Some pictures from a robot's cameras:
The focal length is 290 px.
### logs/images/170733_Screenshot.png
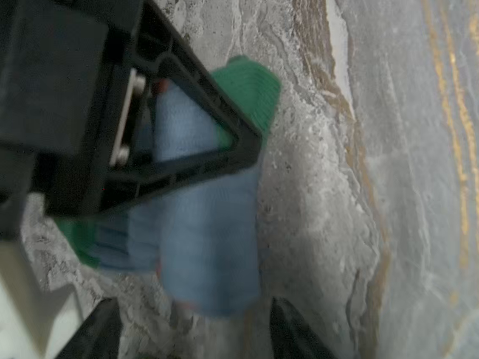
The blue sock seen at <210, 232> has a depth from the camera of 12.3 centimetres.
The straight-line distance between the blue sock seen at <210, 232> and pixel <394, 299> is 7.5 centimetres.
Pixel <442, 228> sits 11.7 centimetres from the camera.
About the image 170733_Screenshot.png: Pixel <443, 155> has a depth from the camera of 11.4 centimetres.
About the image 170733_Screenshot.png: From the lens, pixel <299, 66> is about 13.4 centimetres away.
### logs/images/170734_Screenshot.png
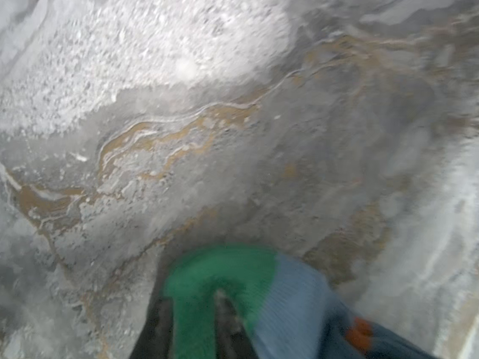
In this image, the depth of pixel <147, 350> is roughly 7.1 centimetres.
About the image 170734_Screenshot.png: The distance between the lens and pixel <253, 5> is 16.2 centimetres.
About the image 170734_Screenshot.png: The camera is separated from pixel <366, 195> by 18.5 centimetres.
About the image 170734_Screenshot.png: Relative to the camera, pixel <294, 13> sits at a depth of 17.0 centimetres.
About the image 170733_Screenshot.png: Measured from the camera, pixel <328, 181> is 13.3 centimetres away.
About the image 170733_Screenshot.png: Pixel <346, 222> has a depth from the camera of 13.1 centimetres.
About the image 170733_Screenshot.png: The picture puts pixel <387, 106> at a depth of 12.1 centimetres.
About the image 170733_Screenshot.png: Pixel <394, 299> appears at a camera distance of 12.5 centimetres.
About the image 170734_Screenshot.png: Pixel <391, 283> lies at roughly 19.0 centimetres from the camera.
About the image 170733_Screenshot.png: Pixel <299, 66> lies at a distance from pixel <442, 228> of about 8.0 centimetres.
